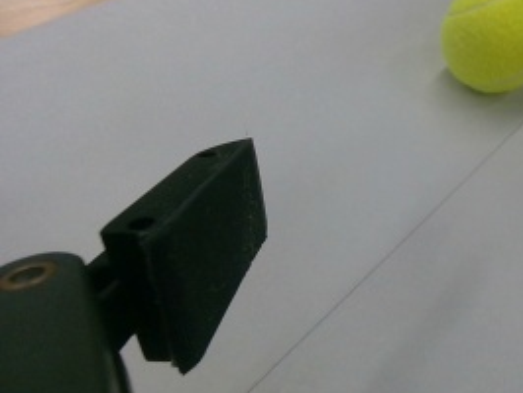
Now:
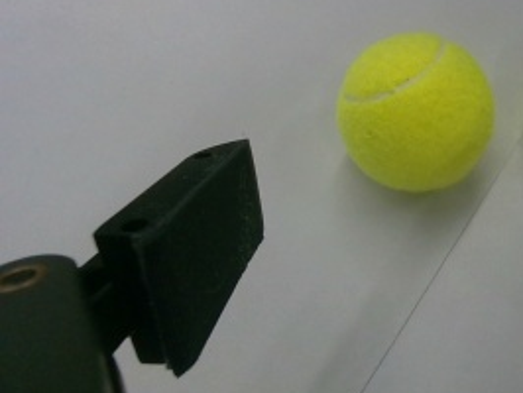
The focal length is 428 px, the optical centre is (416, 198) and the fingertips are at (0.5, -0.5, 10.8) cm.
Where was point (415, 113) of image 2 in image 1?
[498, 17]
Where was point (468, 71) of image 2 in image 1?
out of view
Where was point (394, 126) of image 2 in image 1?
[483, 25]
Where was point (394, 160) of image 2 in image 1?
[480, 51]
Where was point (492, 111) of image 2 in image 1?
out of view
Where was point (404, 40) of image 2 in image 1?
out of view
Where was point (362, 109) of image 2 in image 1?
[463, 16]
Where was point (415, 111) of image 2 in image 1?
[498, 15]
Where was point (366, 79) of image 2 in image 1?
out of view
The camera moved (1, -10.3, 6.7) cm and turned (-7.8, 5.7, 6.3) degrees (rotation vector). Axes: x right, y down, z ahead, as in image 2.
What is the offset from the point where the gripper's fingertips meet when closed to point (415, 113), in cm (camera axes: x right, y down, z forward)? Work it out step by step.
Match in image 1: (498, 17)
Lens distortion: small
Corrected for the turn = (498, 17) rotated by (7.8, -5.7, -6.3) degrees = (434, -60)
Parallax in y = -60 - 113 = -173 px
Pixels from centre = -60 - 198 = -258 px
Depth = (focal length * move down - pixels from centre * move ahead) / parallax = (428 * (-10.3) - (-258) * 6.7) / (-173) = (-4408.4 - (-1728.6)) / (-173) = -2679.8 / (-173) = 15.5 cm
Right of the camera = (x - centre x) * depth / focal length = (415 - 416) * 15.5 / 428 = 0.0 cm
Down from the camera = (y - centre y) * depth / focal length = (113 - 198) * 15.5 / 428 = -3.1 cm
From the fingertips = (right, down, depth) - fingertips = (0.0, -3.1, 15.5) - (0.5, -0.5, 10.8) = (-0.5, -2.6, 4.7) cm
Would the fingertips close on that exact spot? no
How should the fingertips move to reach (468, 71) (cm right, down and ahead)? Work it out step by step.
Match in image 1: out of view, so can't triangulate
Estimated depth ≈ 16.5 cm
Right of the camera = (x - centre x) * depth / focal length = (468 - 416) * 16.5 / 428 = 2.0 cm
Down from the camera = (y - centre y) * depth / focal length = (71 - 198) * 16.5 / 428 = -4.9 cm
From the fingertips = (right, down, depth) - fingertips = (2.0, -4.9, 16.5) - (0.5, -0.5, 10.8) = (1.5, -4.4, 5.7) cm
Would the fingertips close on that exact spot? no
